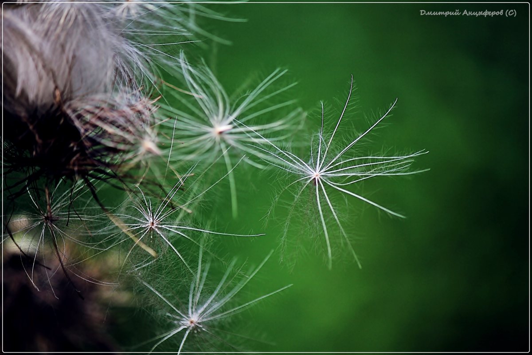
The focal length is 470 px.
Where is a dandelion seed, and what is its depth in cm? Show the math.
Location: (337, 171)
Edge pixels: (268, 162), (421, 171)
Size in pixels = √((421 - 268)² + (171 - 162)²) = 153 px
Real size ≈ 2.2 cm
Depth = focal length · real size / size in pixels = 470 · 2.2 / 153 = 6.8 cm
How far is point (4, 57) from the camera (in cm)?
5.2
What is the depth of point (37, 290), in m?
0.07
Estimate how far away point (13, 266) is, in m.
0.07
